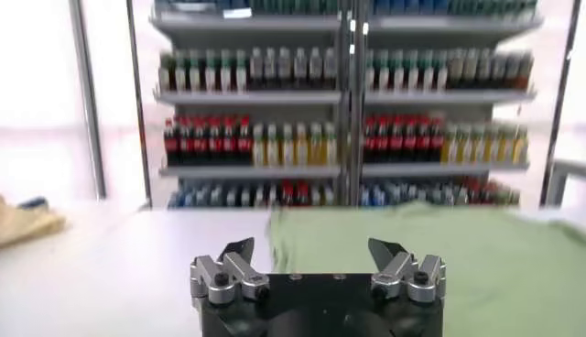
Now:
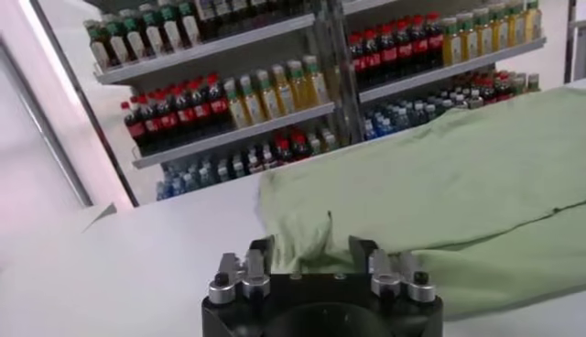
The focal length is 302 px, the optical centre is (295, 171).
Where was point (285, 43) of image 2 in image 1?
[313, 107]
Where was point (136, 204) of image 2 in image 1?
[150, 206]
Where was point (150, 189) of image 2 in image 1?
[164, 195]
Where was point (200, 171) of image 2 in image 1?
[212, 193]
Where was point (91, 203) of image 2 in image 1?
[104, 194]
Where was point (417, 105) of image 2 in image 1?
[411, 188]
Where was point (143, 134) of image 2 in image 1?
[175, 149]
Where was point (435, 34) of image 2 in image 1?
[437, 135]
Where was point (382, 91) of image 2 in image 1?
[383, 169]
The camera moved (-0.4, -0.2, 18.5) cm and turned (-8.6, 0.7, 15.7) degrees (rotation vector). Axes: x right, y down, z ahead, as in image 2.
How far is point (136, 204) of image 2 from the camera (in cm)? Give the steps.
Match in image 1: (150, 206)
Lens distortion: small
With the camera's turn undone = (150, 206) rotated by (8.6, -0.7, -15.7) degrees = (156, 199)
Parallax in x = 156 − 136 = 20 px
Pixels from centre = 156 − 295 = -139 px
Depth = (focal length × move right − pixels from centre × move ahead) ÷ parallax = (302 × (-0.4) − (-139) × 18.5) ÷ 20 = (-120.8 − (-2571.5)) ÷ 20 = 2450.7 ÷ 20 = 122.5 cm
